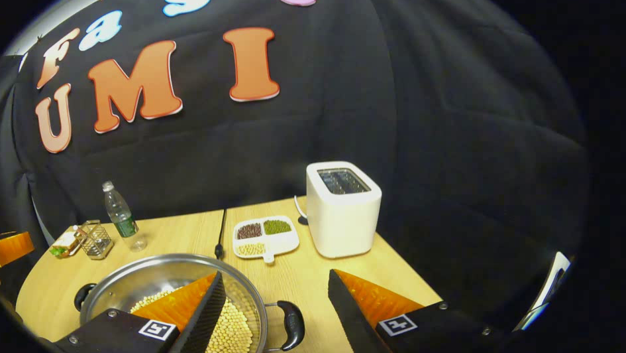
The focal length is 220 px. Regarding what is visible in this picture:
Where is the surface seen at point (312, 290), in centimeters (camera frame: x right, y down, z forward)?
(0.9, 24.0, 34.8)

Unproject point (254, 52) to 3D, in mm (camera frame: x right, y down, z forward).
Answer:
(-168, -466, 566)

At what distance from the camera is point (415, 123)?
2.358ft

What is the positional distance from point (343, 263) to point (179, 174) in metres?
0.61

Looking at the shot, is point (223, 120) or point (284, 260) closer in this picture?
point (284, 260)

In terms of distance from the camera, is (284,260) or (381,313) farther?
(284,260)

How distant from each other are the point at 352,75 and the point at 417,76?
254mm

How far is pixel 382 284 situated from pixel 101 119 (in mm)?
989

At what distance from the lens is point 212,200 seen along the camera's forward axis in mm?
702

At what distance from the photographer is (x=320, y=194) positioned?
395mm

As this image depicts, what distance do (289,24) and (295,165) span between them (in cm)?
59.1

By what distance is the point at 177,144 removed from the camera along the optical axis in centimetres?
59.0

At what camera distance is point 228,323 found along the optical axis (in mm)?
222

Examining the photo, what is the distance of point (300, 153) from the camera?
75.0cm

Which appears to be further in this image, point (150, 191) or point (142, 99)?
point (150, 191)

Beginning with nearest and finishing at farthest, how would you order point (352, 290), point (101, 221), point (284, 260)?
point (352, 290) < point (284, 260) < point (101, 221)

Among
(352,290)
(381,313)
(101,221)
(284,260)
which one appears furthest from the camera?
(101,221)

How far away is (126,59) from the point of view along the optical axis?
39.5 centimetres

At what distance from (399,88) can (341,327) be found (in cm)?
86.4

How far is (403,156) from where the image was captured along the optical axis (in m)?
0.80

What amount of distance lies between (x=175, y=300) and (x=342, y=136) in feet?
2.49

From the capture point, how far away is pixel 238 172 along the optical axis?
700 mm

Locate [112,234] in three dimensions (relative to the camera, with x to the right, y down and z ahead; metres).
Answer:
(-0.679, 0.230, 0.462)
